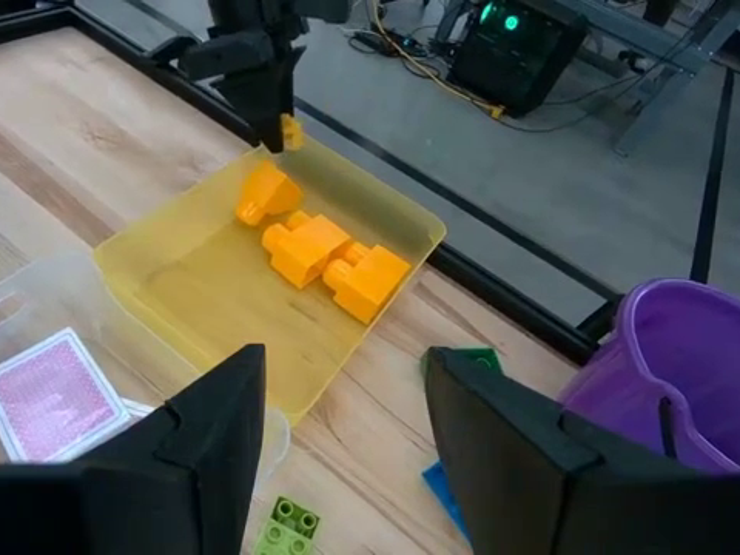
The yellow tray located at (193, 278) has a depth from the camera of 17 in.
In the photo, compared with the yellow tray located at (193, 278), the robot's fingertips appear lower.
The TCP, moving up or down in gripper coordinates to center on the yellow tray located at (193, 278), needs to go 4 in down.
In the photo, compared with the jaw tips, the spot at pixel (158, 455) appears lower.
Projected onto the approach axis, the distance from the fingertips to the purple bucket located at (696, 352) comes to 10 in.
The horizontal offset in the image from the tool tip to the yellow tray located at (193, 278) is 4 in left.
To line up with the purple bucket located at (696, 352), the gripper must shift right.
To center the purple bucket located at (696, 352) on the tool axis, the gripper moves 12 in right and 5 in down.
